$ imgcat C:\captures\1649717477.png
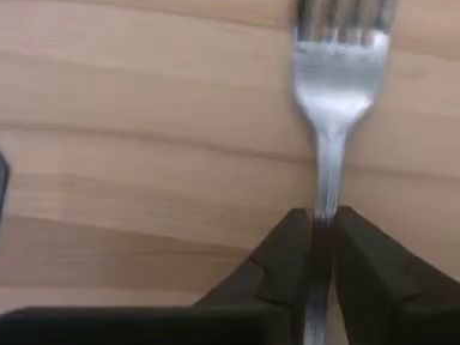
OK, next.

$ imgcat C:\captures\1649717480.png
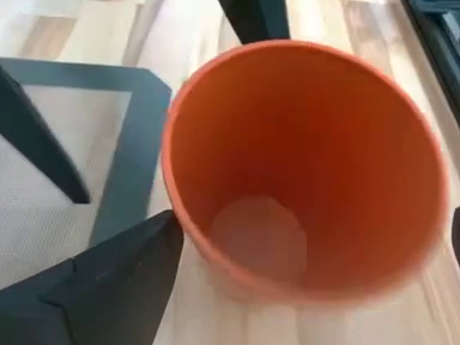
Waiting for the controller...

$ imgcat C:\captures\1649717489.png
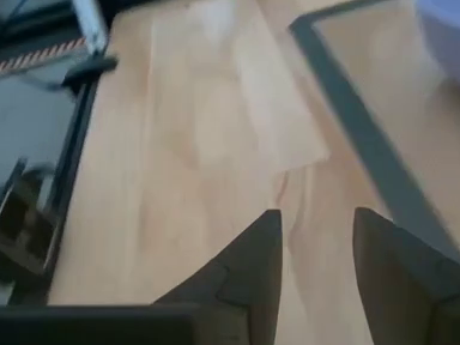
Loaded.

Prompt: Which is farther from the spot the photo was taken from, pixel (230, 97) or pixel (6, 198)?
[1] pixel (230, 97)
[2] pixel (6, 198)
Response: 1

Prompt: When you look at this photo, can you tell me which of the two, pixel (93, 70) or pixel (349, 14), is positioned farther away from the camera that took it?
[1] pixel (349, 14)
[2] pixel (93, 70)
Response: 2

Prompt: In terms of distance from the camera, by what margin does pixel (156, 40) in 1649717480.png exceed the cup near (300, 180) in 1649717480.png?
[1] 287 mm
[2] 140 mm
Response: 2

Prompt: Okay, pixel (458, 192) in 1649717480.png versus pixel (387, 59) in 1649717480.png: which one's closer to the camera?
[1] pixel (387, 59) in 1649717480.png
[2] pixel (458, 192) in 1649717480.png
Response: 2

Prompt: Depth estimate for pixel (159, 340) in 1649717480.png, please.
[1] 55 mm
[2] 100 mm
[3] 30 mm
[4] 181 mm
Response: 4

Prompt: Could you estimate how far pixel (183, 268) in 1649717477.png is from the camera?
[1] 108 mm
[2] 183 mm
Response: 1

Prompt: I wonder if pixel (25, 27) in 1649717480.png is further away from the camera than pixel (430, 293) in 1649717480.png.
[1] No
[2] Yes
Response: 2

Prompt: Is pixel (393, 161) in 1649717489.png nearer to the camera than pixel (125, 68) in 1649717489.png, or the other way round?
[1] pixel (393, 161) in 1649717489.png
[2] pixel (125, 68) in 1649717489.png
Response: 1

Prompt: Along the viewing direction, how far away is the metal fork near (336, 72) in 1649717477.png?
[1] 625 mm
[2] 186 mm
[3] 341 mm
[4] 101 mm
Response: 4

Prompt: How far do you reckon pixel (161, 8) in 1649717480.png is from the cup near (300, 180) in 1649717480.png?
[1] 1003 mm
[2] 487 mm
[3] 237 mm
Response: 3

